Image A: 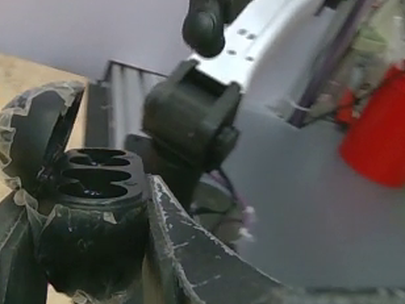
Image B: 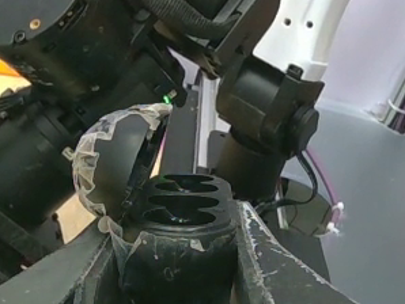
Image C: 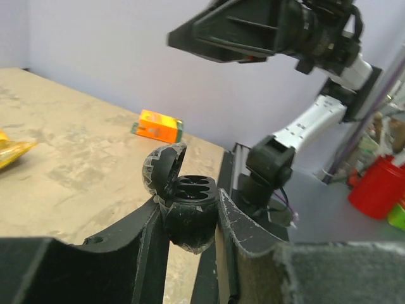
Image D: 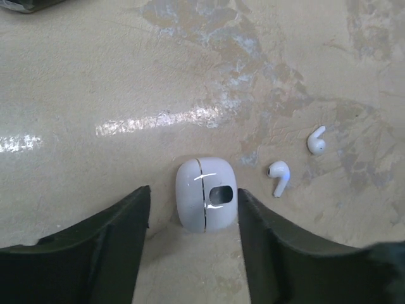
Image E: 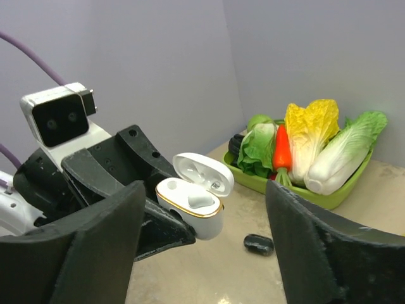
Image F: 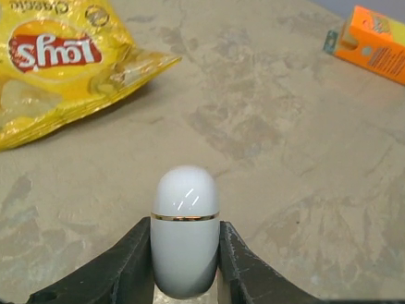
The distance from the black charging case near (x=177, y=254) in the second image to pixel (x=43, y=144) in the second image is 17 cm.
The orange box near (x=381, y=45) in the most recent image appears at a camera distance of 46 cm.
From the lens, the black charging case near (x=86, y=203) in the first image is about 11 cm away.
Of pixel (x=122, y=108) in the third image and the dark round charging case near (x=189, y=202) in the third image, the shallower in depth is the dark round charging case near (x=189, y=202) in the third image.
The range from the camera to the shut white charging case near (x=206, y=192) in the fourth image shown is 17 cm.
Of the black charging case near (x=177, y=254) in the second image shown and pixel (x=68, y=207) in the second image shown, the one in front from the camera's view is the black charging case near (x=177, y=254) in the second image shown.
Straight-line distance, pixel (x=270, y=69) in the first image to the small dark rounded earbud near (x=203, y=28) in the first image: 64 cm.
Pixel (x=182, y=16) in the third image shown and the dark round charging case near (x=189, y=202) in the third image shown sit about 69 cm from each other.
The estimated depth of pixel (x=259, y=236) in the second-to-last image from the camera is 54 cm.
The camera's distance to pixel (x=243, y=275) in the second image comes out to 9 cm.
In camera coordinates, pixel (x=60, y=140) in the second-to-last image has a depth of 22 cm.
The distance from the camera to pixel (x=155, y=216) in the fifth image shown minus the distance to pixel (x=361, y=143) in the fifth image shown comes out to -37 cm.
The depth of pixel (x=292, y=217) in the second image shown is 52 cm.
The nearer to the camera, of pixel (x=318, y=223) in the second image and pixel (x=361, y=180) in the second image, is pixel (x=318, y=223) in the second image.
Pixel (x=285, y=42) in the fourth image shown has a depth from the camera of 23 cm.
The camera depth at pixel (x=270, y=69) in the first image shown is 81 cm.
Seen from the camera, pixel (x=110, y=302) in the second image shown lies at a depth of 10 cm.
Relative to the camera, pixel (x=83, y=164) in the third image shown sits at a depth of 48 cm.
